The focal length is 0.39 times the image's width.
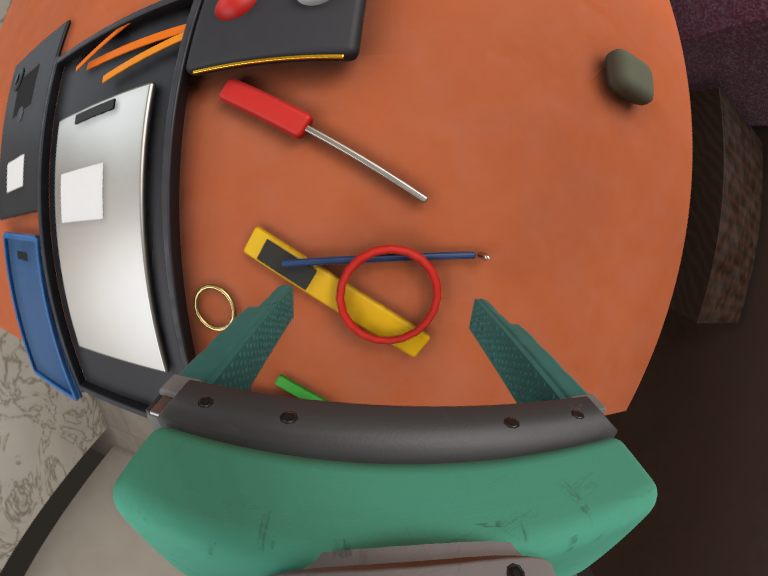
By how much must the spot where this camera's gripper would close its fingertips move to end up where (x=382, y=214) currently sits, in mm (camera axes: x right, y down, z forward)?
(-1, -73, 25)

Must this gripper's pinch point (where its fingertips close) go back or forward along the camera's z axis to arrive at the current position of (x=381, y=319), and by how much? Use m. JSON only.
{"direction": "forward", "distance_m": 0.044}

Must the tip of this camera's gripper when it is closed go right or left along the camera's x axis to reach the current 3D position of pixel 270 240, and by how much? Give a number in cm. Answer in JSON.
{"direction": "left", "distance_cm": 9.3}

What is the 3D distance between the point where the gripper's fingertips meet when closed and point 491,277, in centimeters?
10.7

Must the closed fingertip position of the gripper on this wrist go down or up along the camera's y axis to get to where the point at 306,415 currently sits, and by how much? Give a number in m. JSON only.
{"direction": "down", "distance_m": 0.018}

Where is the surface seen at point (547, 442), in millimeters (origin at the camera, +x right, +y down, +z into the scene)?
(42, 40, 61)

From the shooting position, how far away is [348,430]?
0.065 m

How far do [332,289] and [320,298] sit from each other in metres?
0.013

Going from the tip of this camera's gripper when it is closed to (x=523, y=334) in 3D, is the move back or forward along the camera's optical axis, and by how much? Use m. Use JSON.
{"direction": "back", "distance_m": 0.057}

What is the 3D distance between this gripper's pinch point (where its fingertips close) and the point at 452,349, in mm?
101

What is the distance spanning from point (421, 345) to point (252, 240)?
0.172 m

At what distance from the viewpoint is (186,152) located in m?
0.207

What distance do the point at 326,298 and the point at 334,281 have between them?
0.017 m

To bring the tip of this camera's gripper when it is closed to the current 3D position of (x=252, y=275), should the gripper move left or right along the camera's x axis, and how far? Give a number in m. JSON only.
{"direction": "left", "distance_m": 0.116}

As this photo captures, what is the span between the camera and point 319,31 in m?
0.158

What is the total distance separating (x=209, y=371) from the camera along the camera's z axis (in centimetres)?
9.4

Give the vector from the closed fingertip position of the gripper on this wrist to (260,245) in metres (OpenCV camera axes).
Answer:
(-0.102, -0.049, 0.021)

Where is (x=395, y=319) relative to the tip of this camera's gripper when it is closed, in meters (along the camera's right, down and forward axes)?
(0.010, 0.013, 0.044)

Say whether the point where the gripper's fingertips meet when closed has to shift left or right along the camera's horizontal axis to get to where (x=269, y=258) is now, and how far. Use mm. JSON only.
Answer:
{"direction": "left", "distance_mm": 94}

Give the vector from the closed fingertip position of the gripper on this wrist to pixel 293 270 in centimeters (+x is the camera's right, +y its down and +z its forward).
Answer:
(-7.4, -2.9, 2.6)
